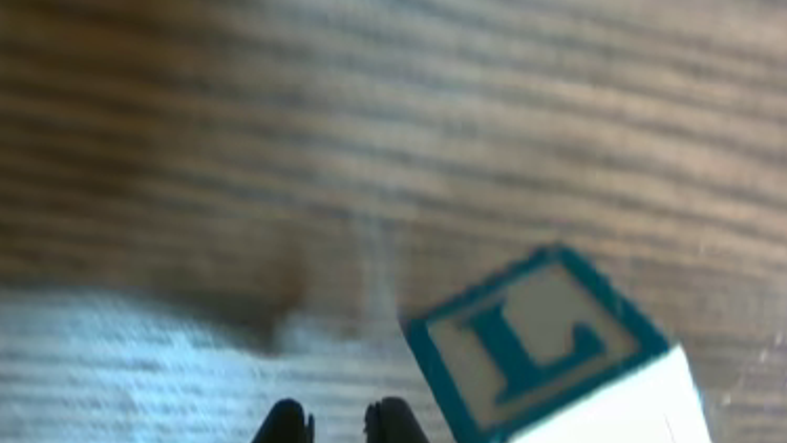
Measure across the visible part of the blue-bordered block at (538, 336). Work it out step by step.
Real span ≈ 2.9 cm
Edge pixels: (435, 393), (615, 294)
Span in the image = √((615 − 435)² + (393 − 294)²) = 205 px
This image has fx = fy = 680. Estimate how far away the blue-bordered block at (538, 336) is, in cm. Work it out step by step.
Distance = focal length × real span ÷ span in the image = 680 × 2.9 ÷ 205 = 9.6 cm
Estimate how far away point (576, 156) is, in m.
0.103
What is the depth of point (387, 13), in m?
0.089
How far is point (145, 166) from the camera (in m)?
0.091
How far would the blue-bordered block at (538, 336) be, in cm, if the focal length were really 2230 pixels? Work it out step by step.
Distance = focal length × real span ÷ span in the image = 2230 × 2.9 ÷ 205 = 31.5 cm
